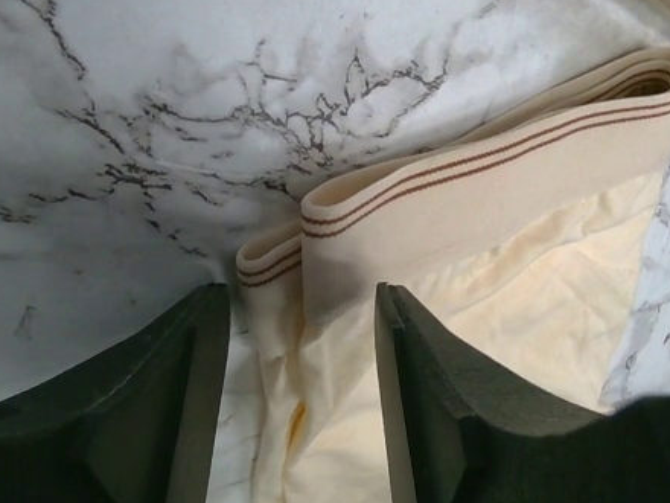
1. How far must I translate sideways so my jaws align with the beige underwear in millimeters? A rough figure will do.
63 mm to the right
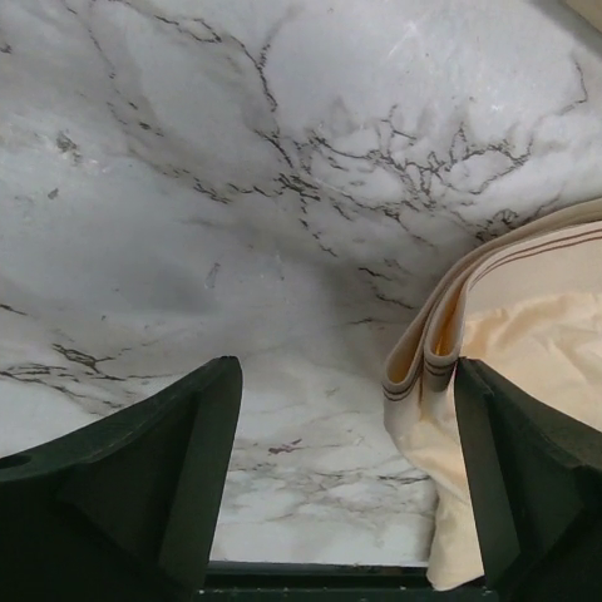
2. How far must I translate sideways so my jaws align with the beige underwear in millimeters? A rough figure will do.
83 mm to the right
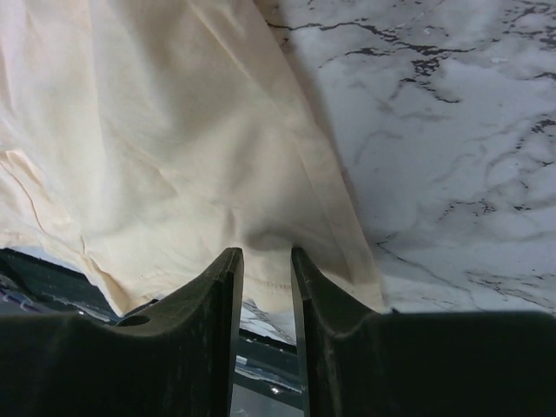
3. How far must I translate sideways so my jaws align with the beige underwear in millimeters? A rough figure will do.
37 mm to the left
